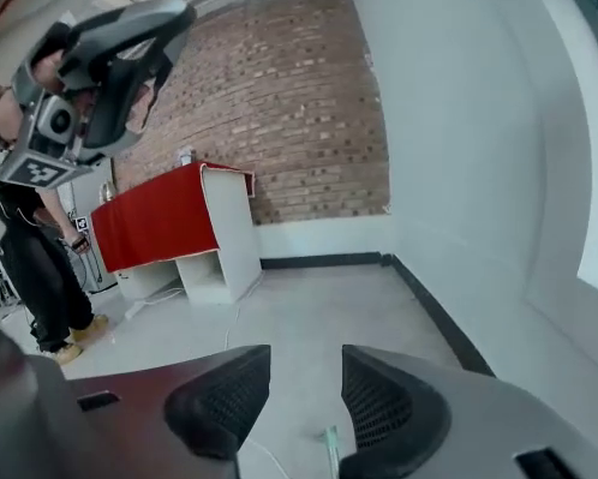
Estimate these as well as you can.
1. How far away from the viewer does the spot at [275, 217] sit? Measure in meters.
1.355
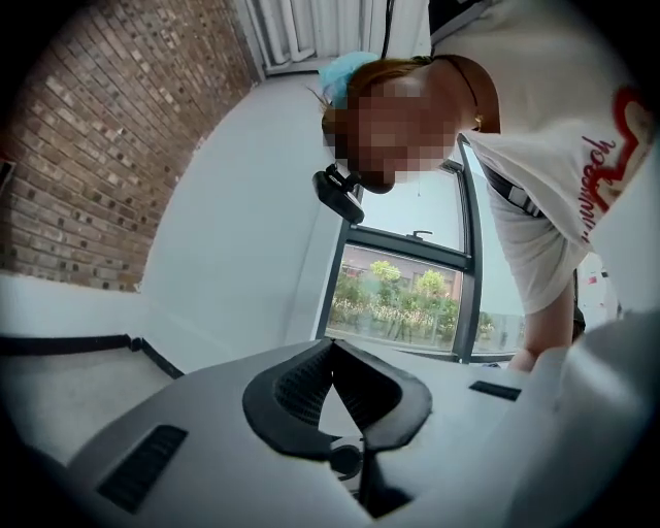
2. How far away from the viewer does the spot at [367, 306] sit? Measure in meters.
0.919
